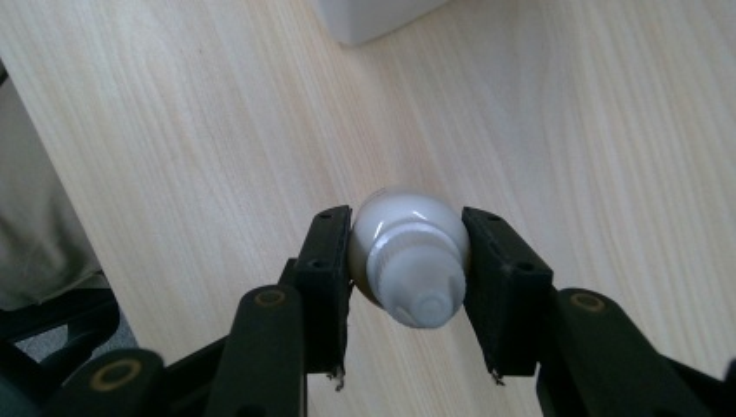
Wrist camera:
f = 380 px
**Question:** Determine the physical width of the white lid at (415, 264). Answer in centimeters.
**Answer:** 2

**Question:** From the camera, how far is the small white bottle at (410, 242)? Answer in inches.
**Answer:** 3

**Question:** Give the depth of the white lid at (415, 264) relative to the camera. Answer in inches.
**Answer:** 3

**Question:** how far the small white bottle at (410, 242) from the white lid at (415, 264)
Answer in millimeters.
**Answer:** 6

